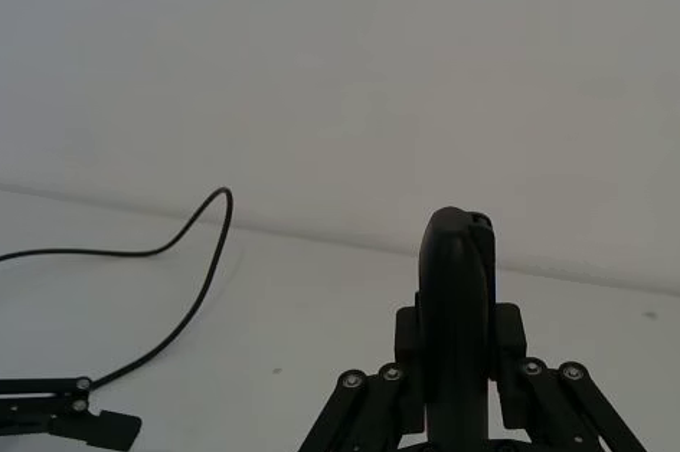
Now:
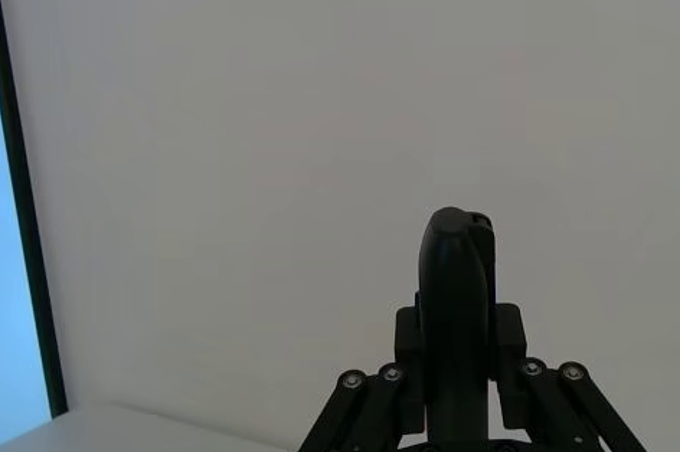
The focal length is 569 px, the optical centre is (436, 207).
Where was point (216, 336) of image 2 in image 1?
[54, 88]
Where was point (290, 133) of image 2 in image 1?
out of view
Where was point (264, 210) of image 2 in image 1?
out of view
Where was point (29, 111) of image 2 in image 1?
out of view
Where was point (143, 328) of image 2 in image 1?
out of view
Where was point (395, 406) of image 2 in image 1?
on the gripper
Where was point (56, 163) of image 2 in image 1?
out of view
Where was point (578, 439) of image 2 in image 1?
on the gripper
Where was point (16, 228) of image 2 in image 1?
out of view
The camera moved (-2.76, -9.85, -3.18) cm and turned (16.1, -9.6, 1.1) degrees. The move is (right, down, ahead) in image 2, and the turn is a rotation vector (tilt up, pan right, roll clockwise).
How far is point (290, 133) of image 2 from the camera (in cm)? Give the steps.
Match in image 1: out of view, so can't triangulate
Depth: about 58.4 cm
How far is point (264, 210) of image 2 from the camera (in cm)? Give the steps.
Match in image 1: out of view, so can't triangulate
Depth: about 61.8 cm
